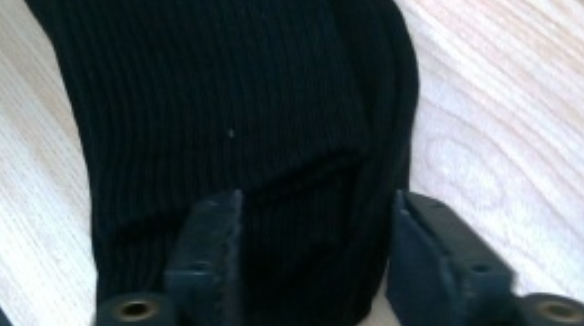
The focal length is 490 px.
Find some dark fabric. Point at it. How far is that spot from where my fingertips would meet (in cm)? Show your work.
Where the fingertips would meet: at (312, 226), depth ≈ 11.2 cm
Dark fabric: at (227, 34), depth ≈ 12.3 cm
Forward = object depth − fingertip depth = 12.3 − 11.2 = 1.1 cm
Right of the fingertips ≈ -2.1 cm
Down from the fingertips ≈ -4.8 cm
Total distance = √(forward² + right² + down²) = √(1.1² + (-2.1)² + (-4.8)²) = 5.4 cm
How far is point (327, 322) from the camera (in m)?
0.111
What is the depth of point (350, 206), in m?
0.110
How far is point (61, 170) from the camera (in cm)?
15.6
